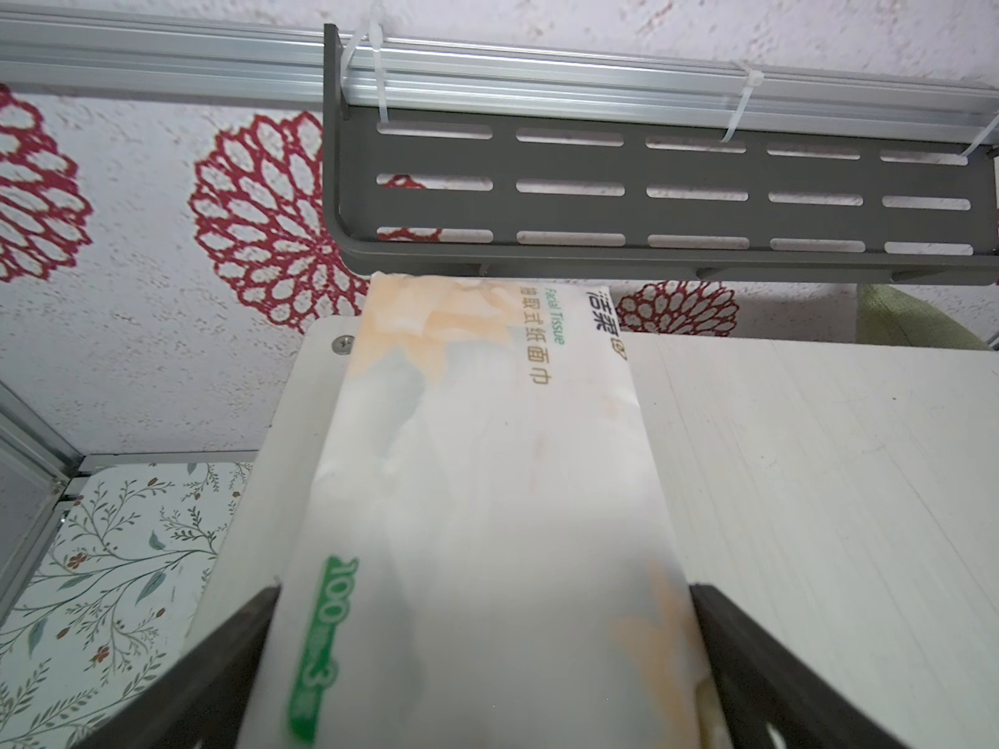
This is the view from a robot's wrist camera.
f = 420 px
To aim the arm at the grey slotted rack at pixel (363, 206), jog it 8 centimeters left and 6 centimeters up.
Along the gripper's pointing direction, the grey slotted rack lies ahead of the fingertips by 21 centimeters.
